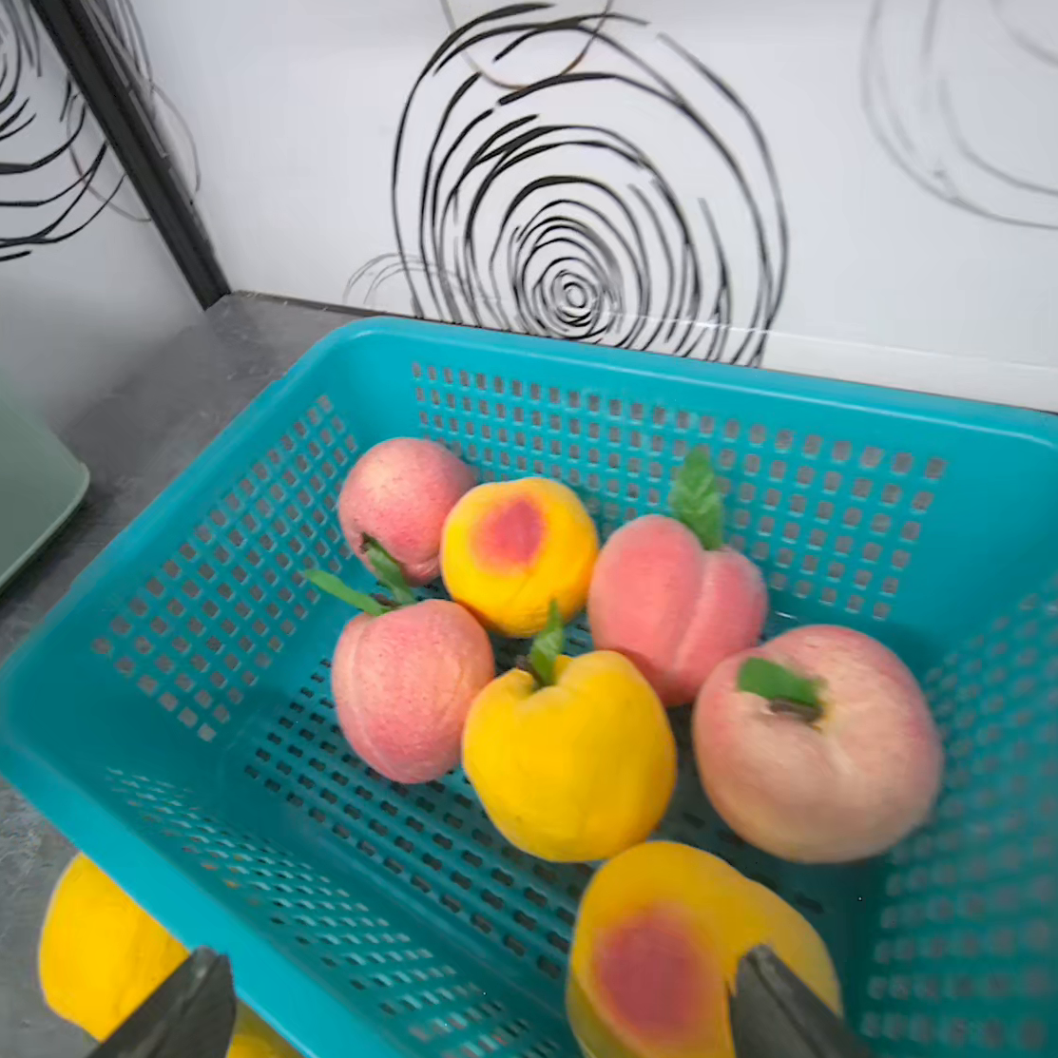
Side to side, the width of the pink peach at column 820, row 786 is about 0.07 meters.
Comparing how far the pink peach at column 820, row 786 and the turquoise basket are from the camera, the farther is the turquoise basket.
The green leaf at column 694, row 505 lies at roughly 0.26 meters from the camera.
